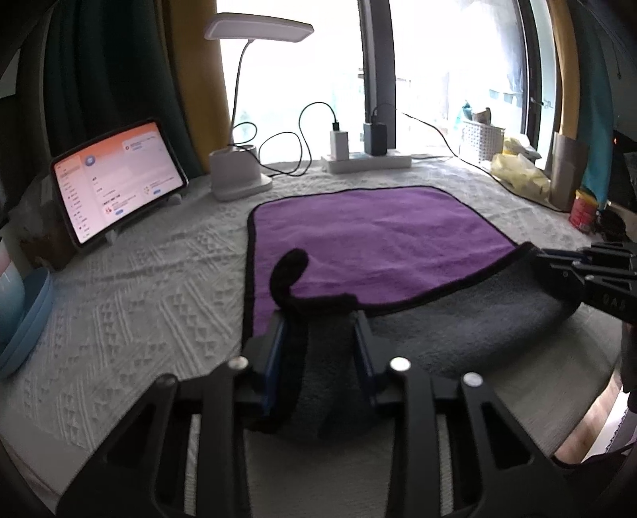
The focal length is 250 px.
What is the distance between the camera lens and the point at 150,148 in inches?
13.51

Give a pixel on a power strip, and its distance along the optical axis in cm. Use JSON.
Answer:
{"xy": [366, 159], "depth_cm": 44.6}

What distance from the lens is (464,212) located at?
0.915ft

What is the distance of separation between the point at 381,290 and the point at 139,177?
42.3 centimetres

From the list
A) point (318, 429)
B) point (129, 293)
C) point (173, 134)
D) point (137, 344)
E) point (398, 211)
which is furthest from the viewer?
point (173, 134)

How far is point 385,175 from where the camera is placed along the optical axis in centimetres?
42.4

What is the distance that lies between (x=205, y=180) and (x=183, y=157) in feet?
0.242

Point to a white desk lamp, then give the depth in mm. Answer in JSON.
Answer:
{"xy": [239, 167], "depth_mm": 388}

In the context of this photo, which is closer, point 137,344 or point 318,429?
point 318,429

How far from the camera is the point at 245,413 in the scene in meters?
0.062

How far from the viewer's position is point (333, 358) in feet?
0.358

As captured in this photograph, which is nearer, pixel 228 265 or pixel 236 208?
pixel 228 265

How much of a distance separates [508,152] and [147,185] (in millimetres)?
826

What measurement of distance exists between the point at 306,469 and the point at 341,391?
0.141ft

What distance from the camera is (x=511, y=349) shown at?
0.386 feet

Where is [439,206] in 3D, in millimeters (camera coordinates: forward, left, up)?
(298, -168, 73)

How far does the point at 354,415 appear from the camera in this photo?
0.319ft

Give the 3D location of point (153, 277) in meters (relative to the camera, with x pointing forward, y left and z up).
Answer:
(0.212, 0.169, -0.019)

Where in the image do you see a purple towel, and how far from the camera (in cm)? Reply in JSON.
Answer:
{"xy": [378, 235], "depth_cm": 24.5}

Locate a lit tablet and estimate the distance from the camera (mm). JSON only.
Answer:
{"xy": [120, 179], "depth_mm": 299}

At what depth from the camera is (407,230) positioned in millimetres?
250
